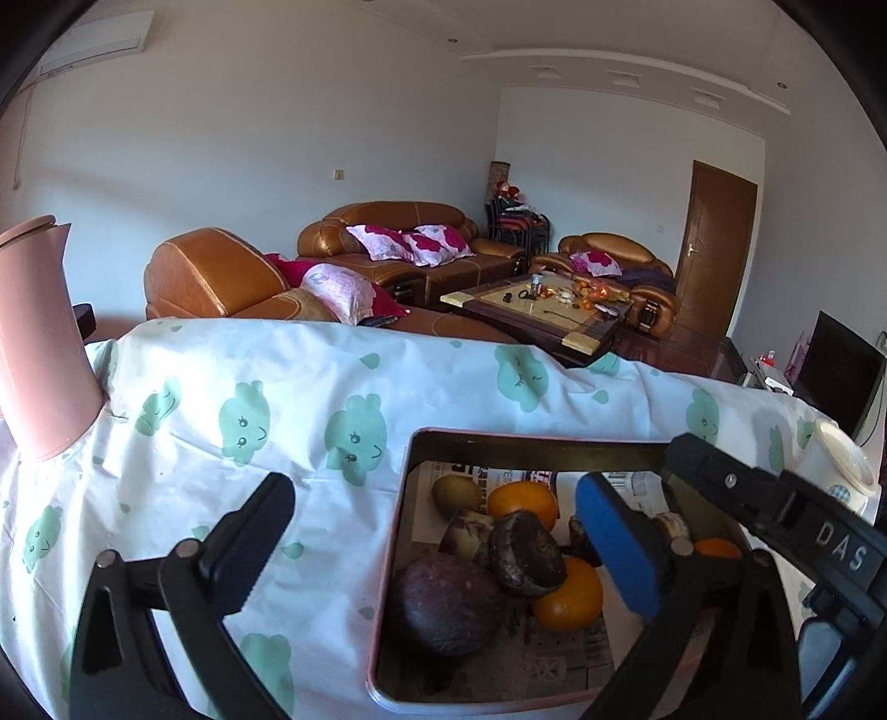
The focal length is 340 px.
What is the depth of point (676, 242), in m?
3.038
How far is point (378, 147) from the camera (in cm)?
251.8
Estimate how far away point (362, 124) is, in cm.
227.7
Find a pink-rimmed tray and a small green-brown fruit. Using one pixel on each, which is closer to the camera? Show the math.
Pink-rimmed tray: at (395, 531), depth ≈ 13.9 cm
Small green-brown fruit: at (455, 492), depth ≈ 19.4 cm
Compare the depths: 13.9 < 19.4
Answer: pink-rimmed tray
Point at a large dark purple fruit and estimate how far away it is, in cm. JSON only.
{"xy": [443, 603], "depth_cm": 10.6}
